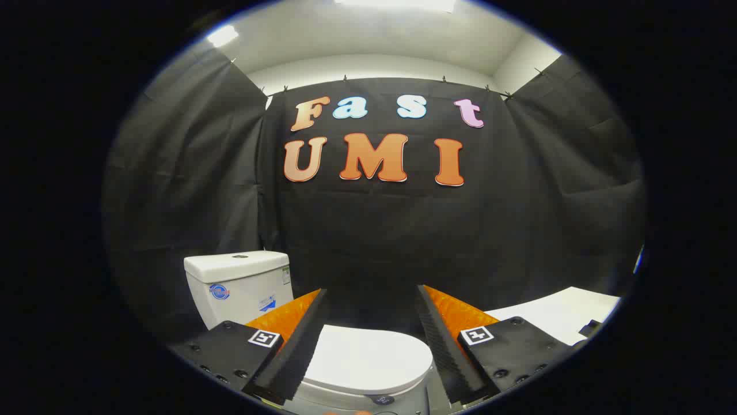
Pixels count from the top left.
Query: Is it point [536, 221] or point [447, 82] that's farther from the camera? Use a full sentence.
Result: As for point [536, 221] and point [447, 82], the farther away is point [447, 82].
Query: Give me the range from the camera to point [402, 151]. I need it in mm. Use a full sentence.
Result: The camera is separated from point [402, 151] by 985 millimetres.
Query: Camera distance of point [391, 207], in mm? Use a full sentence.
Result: In this image, the depth of point [391, 207] is roughly 964 millimetres.
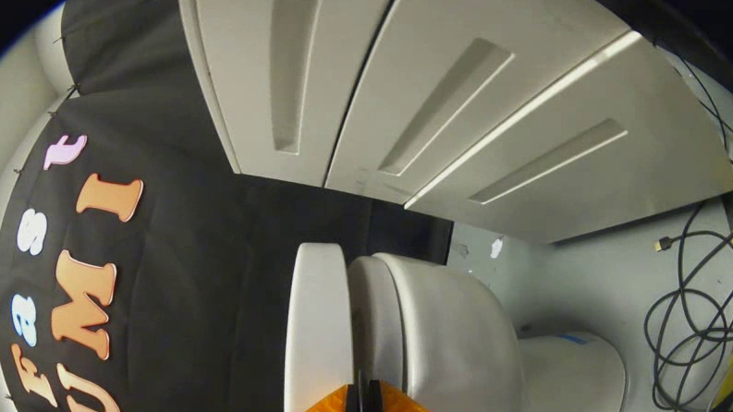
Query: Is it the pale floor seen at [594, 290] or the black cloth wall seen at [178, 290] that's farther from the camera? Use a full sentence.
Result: As for the pale floor seen at [594, 290] and the black cloth wall seen at [178, 290], the farther away is the black cloth wall.
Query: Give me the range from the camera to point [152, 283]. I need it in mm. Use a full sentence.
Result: The camera is separated from point [152, 283] by 737 millimetres.
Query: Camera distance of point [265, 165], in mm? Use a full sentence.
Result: In this image, the depth of point [265, 165] is roughly 344 millimetres.
